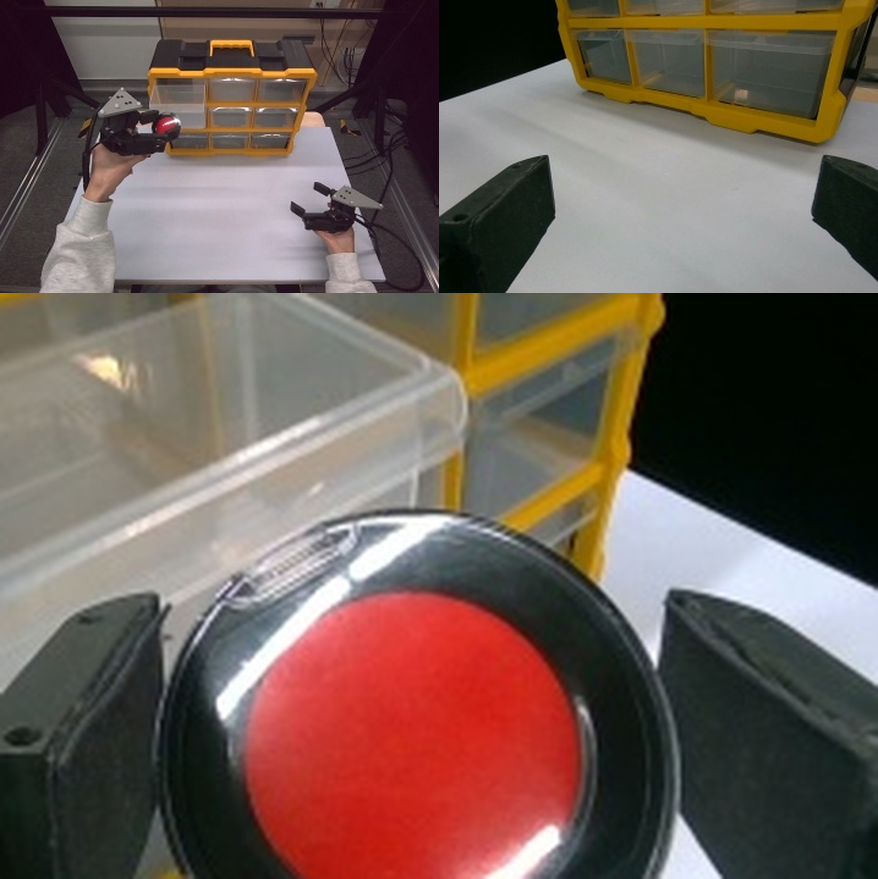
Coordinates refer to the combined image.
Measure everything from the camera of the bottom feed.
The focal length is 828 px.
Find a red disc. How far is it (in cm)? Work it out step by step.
Position in the image: (416, 763)
Opposite edges: (297, 876), (530, 642)
Size in pixels = √((530 − 297)² + (876 − 642)²) = 330 px
Actual size ≈ 3.3 cm
Distance from the camera = focal length × actual size ÷ size in pixels = 828 × 3.3 ÷ 330 = 8.3 cm
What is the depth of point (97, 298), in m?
0.224
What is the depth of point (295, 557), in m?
0.088
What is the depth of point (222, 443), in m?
0.234
